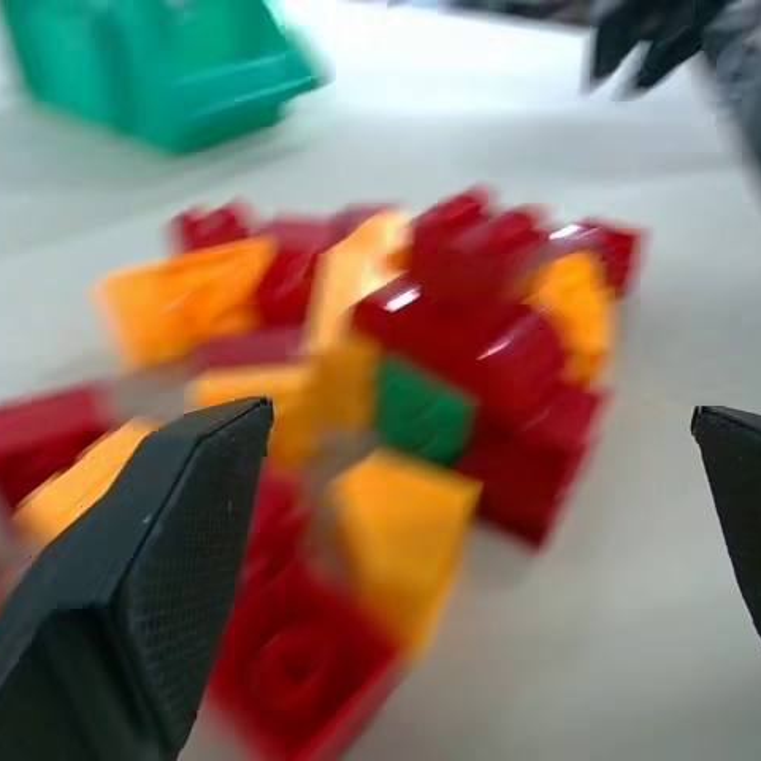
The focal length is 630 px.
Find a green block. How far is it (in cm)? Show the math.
Pixel: (424, 413)
Endpoints: (375, 392), (466, 438)
Size in the image = √((466 − 375)² + (438 − 392)²) = 102 px
Real size ≈ 2.9 cm
Depth = focal length × real size / size in the image = 630 × 2.9 / 102 = 17.9 cm
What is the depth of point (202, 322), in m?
0.20
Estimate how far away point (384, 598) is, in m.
0.13
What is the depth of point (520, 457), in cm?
16.3
